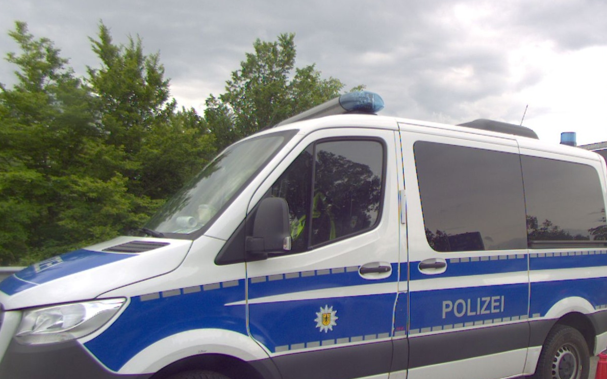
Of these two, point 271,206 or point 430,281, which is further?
point 271,206

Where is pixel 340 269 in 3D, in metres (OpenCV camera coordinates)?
(0.24, 0.49, 3.18)

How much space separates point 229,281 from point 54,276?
0.86 m

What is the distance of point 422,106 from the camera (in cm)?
363

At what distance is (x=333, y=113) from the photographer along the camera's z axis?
3.69m

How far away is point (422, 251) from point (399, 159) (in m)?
0.65

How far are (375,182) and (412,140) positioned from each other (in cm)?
40

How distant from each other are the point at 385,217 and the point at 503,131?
164cm

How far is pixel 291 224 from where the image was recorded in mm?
4827

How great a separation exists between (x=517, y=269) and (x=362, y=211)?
1.47 m

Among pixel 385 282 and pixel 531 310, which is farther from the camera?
pixel 531 310

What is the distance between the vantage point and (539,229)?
13.2 ft

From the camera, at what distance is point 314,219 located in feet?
15.5

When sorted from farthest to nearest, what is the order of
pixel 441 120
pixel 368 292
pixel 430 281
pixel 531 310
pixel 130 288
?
pixel 531 310 → pixel 441 120 → pixel 430 281 → pixel 368 292 → pixel 130 288

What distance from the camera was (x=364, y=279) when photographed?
3.21 metres

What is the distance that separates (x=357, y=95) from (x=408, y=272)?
1.22 meters

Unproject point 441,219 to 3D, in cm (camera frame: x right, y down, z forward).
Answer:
(98, 20, 347)

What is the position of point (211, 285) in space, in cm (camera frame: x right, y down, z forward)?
(-49, 50, 275)

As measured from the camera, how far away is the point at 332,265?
3169mm

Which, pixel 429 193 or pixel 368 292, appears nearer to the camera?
pixel 368 292

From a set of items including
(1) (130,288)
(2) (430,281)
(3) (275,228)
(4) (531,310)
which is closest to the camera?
(1) (130,288)

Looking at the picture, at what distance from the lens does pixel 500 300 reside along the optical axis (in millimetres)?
3728

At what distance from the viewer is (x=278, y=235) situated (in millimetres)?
4849
